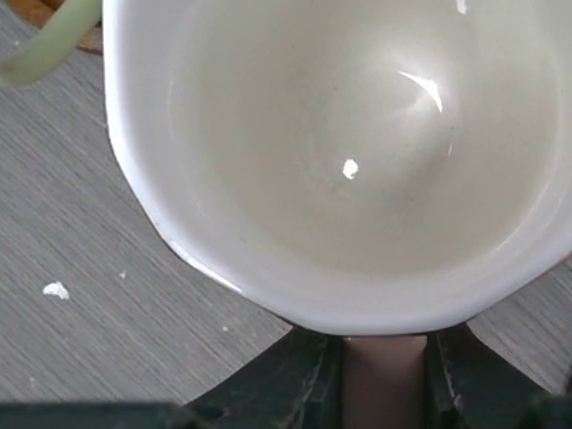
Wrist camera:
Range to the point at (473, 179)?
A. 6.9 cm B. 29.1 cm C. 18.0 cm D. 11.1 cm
D
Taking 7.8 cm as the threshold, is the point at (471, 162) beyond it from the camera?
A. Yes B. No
A
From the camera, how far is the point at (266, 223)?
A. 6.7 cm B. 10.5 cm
B
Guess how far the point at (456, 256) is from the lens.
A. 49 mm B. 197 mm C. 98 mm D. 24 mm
C
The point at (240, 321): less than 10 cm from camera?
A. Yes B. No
B
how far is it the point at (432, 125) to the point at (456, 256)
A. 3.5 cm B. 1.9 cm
A
